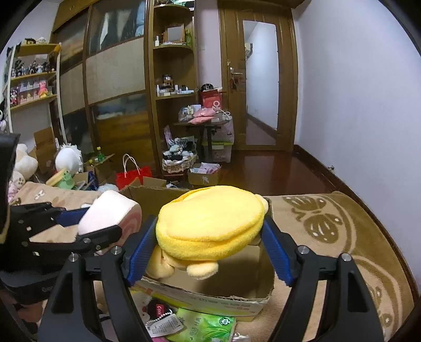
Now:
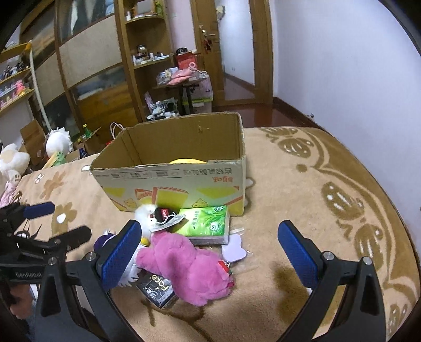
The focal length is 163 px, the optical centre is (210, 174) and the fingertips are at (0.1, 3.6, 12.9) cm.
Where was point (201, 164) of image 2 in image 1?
[212, 298]
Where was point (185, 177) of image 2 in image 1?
[189, 298]
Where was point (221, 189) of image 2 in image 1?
[232, 311]
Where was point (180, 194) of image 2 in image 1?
[181, 302]
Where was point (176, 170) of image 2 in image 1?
[179, 293]
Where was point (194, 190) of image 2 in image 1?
[198, 306]
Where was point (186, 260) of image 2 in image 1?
out of view
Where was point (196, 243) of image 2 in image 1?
out of view
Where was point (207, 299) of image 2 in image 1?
out of view
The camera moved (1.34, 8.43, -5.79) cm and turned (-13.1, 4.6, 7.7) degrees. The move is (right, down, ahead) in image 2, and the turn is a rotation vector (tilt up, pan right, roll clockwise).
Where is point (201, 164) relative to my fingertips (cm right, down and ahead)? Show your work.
Same point in image 1: (212, 298)
Lens distortion: too large to triangulate
Depth by eye ≈ 18.1 cm
Right of the camera = (x − centre x) × depth ÷ focal length = (201 − 210) × 18.1 ÷ 163 = -1.0 cm
Down from the camera = (y − centre y) × depth ÷ focal length = (164 − 174) × 18.1 ÷ 163 = -1.1 cm
From the fingertips = (right, down, depth) − fingertips = (-1.0, -1.1, 18.1) − (0.1, 3.6, 12.9) = (-1.1, -4.7, 5.2) cm
Would the fingertips close on that exact spot? no
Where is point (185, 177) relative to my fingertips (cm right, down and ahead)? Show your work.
Same point in image 1: (189, 298)
Lens distortion: too large to triangulate
Depth by eye ≈ 19.8 cm
Right of the camera = (x − centre x) × depth ÷ focal length = (185 − 210) × 19.8 ÷ 163 = -3.0 cm
Down from the camera = (y − centre y) × depth ÷ focal length = (177 − 174) × 19.8 ÷ 163 = 0.4 cm
From the fingertips = (right, down, depth) − fingertips = (-3.0, 0.4, 19.8) − (0.1, 3.6, 12.9) = (-3.1, -3.2, 6.9) cm
Would the fingertips close on that exact spot? no
